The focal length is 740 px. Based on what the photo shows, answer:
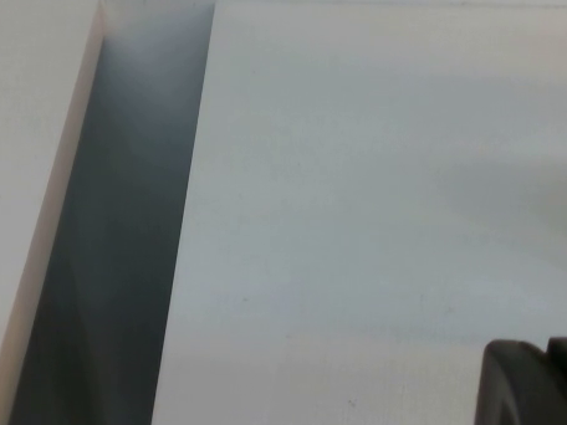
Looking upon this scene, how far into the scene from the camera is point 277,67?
0.499 m

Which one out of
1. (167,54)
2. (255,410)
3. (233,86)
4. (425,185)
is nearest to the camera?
(255,410)

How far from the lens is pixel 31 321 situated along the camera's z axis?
34.4 centimetres

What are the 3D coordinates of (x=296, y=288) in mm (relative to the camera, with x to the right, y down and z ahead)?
(6, 35, 341)

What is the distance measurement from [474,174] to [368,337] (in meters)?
0.138

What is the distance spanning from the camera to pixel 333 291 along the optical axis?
0.341m

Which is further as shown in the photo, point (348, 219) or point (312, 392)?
point (348, 219)

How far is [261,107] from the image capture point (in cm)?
46.0

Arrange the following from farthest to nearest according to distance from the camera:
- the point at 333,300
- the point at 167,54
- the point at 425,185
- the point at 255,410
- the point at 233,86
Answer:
1. the point at 167,54
2. the point at 233,86
3. the point at 425,185
4. the point at 333,300
5. the point at 255,410

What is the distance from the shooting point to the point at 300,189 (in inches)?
15.69

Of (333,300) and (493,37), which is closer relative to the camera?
(333,300)

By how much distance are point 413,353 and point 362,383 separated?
28 mm

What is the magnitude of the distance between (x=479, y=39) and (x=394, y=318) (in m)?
0.288

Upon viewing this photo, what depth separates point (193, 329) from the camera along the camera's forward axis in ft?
1.044

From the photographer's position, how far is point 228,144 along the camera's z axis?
0.426 metres

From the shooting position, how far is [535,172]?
0.421 metres

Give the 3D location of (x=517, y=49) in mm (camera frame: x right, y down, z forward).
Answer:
(164, -115, 532)

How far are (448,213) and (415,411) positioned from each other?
0.418 ft

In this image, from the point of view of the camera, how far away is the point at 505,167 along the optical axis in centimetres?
42.3

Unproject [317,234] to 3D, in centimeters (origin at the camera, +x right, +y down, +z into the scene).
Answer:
(1.7, 1.1, 37.1)

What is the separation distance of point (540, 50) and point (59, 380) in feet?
1.724

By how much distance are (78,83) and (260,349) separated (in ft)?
0.838

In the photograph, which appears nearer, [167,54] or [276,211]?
[276,211]
